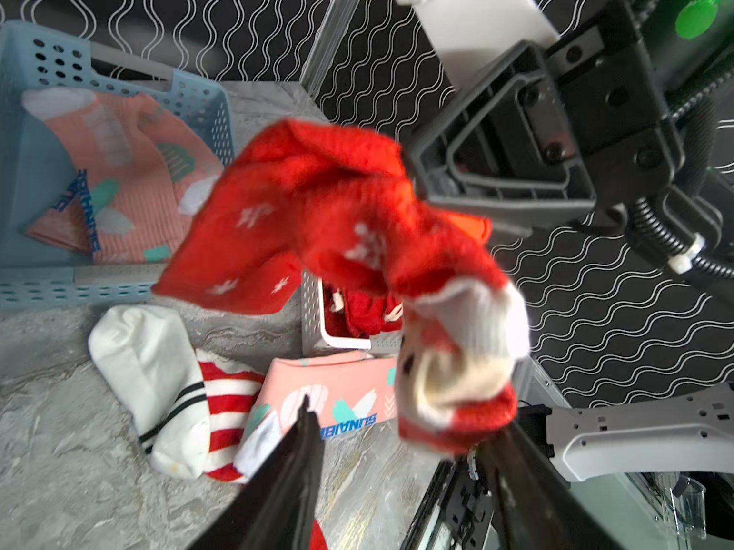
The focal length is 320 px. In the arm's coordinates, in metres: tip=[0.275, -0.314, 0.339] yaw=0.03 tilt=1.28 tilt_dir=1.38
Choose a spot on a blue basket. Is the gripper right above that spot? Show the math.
Blue basket: at (30, 273)
Where the gripper would land: (202, 519)
Error right in the picture ≈ -0.188 m
Error up in the picture ≈ 0.130 m
Picture right, in the arm's axes = (cos(yaw), sin(yaw)) = (cos(0.03), sin(0.03)) = (1.000, 0.030)
Picture up, in the arm's axes = (-sin(yaw), cos(yaw)) = (-0.030, 1.000)
Move = error right × picture right + error up × picture up = -0.188 × (1.000, 0.030) + 0.130 × (-0.030, 1.000) = (-0.192, 0.124) m
Goal = tip + move = (0.275, -0.314) + (-0.192, 0.124) = (0.083, -0.190) m
Length of the move = √((-0.192)² + 0.124²) = 0.229 m
Lined up (within 0.02 m)? 0.229 ≥ 0.02, so no
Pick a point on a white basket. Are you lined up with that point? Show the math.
White basket: at (319, 342)
Where the gripper would land: (202, 519)
Error right in the picture ≈ 0.055 m
Error up in the picture ≈ 0.151 m
Picture right, in the arm's axes = (cos(yaw), sin(yaw)) = (cos(0.03), sin(0.03)) = (1.000, 0.030)
Picture up, in the arm's axes = (-sin(yaw), cos(yaw)) = (-0.030, 1.000)
Move = error right × picture right + error up × picture up = 0.055 × (1.000, 0.030) + 0.151 × (-0.030, 1.000) = (0.050, 0.153) m
Goal = tip + move = (0.275, -0.314) + (0.050, 0.153) = (0.325, -0.161) m
Length of the move = √(0.050² + 0.153²) = 0.161 m
Lined up (within 0.02 m)? 0.161 ≥ 0.02, so no
